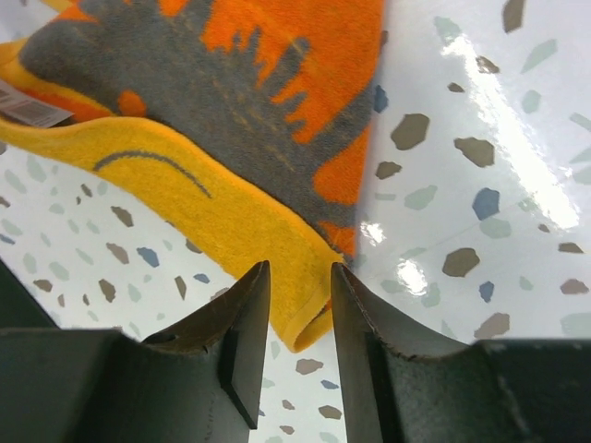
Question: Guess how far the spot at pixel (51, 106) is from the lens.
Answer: It's roughly 20.1 centimeters from the lens.

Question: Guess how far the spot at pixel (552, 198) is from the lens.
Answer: It's roughly 16.2 centimeters from the lens.

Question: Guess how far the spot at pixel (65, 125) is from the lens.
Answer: It's roughly 19.8 centimeters from the lens.

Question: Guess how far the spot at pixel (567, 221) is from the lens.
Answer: It's roughly 16.3 centimeters from the lens.

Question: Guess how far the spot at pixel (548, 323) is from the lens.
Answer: It's roughly 18.1 centimeters from the lens.

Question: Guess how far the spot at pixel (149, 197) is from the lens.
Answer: It's roughly 22.0 centimeters from the lens.

